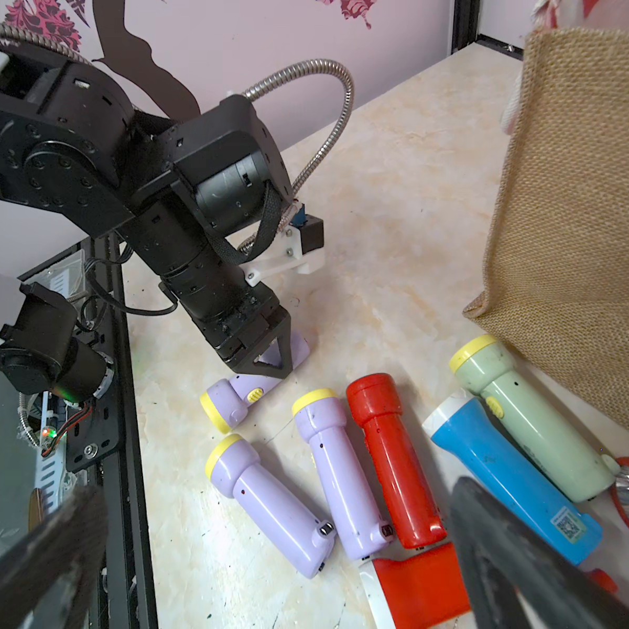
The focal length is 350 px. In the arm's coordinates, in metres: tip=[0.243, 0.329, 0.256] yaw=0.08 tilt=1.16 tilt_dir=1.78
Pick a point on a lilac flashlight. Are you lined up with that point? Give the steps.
Lilac flashlight: pixel (365, 531)
Going straight down, the gripper lands at: (359, 567)
Gap right in the image ≈ 0.007 m
Gap up in the image ≈ 0.021 m
Image right, in the arm's axes = (cos(yaw), sin(yaw)) = (cos(0.08), sin(0.08)) = (0.997, 0.080)
Image up, in the arm's axes = (-sin(yaw), cos(yaw)) = (-0.080, 0.997)
Move = gap right × image right + gap up × image up = 0.007 × (0.997, 0.080) + 0.021 × (-0.080, 0.997) = (0.005, 0.021) m
Goal = tip + move = (0.243, 0.329) + (0.005, 0.021) = (0.248, 0.350) m
Length of the move = √(0.005² + 0.021²) = 0.022 m
Lined up (within 0.02 m)? 0.022 ≥ 0.02, so no
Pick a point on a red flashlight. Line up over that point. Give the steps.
Red flashlight: pixel (371, 394)
Going straight down, the gripper lands at: (359, 567)
Gap right in the image ≈ 0.027 m
Gap up in the image ≈ 0.113 m
Image right, in the arm's axes = (cos(yaw), sin(yaw)) = (cos(0.08), sin(0.08)) = (0.997, 0.080)
Image up, in the arm's axes = (-sin(yaw), cos(yaw)) = (-0.080, 0.997)
Move = gap right × image right + gap up × image up = 0.027 × (0.997, 0.080) + 0.113 × (-0.080, 0.997) = (0.018, 0.115) m
Goal = tip + move = (0.243, 0.329) + (0.018, 0.115) = (0.261, 0.444) m
Length of the move = √(0.018² + 0.115²) = 0.116 m
Lined up before moving (within 0.02 m)? 0.116 ≥ 0.02, so no
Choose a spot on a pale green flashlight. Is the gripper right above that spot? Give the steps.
Pale green flashlight: pixel (484, 365)
Going straight down, the gripper lands at: (359, 567)
Gap right in the image ≈ 0.119 m
Gap up in the image ≈ 0.125 m
Image right, in the arm's axes = (cos(yaw), sin(yaw)) = (cos(0.08), sin(0.08)) = (0.997, 0.080)
Image up, in the arm's axes = (-sin(yaw), cos(yaw)) = (-0.080, 0.997)
Move = gap right × image right + gap up × image up = 0.119 × (0.997, 0.080) + 0.125 × (-0.080, 0.997) = (0.109, 0.134) m
Goal = tip + move = (0.243, 0.329) + (0.109, 0.134) = (0.352, 0.463) m
Length of the move = √(0.109² + 0.134²) = 0.173 m
Lined up (within 0.02 m)? 0.173 ≥ 0.02, so no
